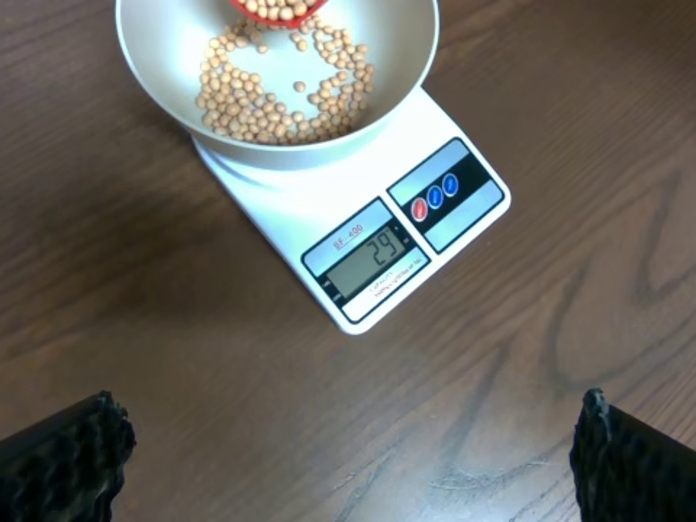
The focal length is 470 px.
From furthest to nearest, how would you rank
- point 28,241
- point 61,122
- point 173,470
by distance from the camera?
point 61,122 → point 28,241 → point 173,470

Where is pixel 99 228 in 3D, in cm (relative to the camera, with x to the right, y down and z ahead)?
(-16.0, -2.1, 30.5)

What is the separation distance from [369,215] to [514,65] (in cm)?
18.4

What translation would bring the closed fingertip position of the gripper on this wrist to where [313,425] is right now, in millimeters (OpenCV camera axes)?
(-21, 66, 189)

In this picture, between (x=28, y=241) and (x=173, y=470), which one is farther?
(x=28, y=241)

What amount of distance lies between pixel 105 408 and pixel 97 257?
0.239m

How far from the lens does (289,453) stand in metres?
0.279

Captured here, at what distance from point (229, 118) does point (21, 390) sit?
0.201 m

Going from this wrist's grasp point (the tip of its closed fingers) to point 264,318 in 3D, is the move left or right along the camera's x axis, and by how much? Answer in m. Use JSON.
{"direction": "left", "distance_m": 0.053}

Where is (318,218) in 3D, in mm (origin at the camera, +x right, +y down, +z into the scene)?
(-19, -27, 299)

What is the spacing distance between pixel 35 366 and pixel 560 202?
1.185 feet

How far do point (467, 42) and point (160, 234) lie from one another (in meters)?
0.275

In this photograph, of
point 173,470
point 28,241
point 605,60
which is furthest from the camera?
point 605,60

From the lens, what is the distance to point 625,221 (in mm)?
341

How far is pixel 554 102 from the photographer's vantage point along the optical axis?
364mm

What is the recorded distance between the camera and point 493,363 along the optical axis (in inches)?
12.00

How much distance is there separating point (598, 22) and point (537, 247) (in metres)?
0.214

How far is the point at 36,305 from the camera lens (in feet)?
0.945

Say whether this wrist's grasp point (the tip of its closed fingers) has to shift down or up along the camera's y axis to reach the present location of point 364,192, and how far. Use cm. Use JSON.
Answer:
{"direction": "up", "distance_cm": 7.9}

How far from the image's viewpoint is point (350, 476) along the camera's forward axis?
279 millimetres

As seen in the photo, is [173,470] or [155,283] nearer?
[173,470]

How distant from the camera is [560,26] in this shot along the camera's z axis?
1.262 ft

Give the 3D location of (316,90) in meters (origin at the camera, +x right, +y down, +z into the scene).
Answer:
(-0.020, -0.108, 0.299)

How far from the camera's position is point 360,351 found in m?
0.299

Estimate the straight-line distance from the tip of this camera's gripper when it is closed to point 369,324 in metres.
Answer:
0.198

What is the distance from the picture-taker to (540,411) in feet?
0.981

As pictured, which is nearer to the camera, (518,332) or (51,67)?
(518,332)
